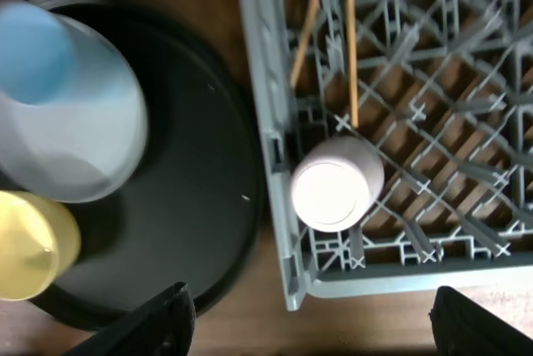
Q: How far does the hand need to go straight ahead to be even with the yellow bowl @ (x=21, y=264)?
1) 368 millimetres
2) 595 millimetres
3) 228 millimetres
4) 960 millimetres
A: 3)
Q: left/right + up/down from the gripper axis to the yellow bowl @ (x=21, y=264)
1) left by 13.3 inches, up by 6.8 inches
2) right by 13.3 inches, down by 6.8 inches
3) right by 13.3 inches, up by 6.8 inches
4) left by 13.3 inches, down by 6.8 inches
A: 4)
